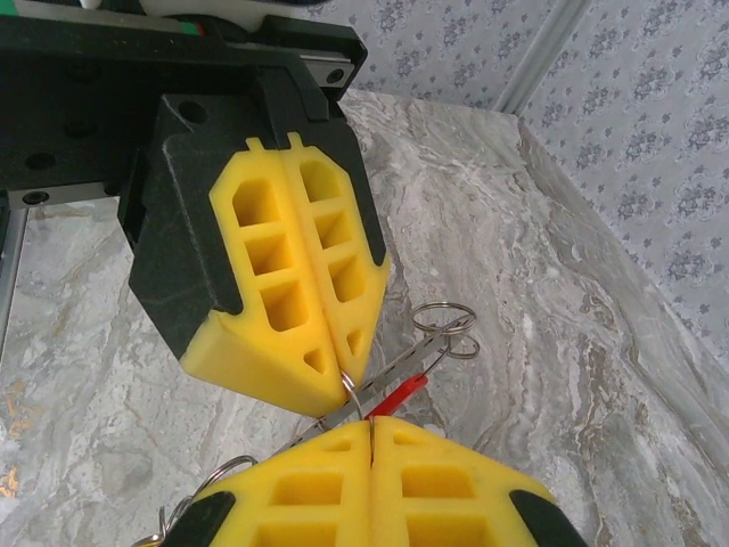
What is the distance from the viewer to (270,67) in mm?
110

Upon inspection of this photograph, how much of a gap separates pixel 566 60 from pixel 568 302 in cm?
48.0

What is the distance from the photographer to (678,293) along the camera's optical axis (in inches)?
23.86

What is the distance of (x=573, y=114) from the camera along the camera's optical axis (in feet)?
2.463

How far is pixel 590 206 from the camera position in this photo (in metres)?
0.716

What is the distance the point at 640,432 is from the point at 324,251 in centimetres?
45.1

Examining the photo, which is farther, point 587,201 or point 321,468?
point 587,201

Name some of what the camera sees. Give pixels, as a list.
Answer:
- keyring (399, 394)

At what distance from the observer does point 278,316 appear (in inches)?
4.28

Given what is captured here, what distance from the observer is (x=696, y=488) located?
40.6 centimetres

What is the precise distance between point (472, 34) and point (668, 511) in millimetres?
702

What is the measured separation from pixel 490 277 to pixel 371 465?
452 mm

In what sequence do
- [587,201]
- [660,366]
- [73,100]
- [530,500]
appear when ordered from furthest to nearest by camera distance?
[587,201], [660,366], [73,100], [530,500]

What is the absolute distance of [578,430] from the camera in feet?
1.324

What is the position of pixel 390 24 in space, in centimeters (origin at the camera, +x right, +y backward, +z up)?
(3.7, -67.6, 38.2)

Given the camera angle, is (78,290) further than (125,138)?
Yes

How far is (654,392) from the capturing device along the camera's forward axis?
46.9 centimetres

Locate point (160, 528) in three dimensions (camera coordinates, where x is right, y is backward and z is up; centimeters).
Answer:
(-12.0, -25.6, -14.8)
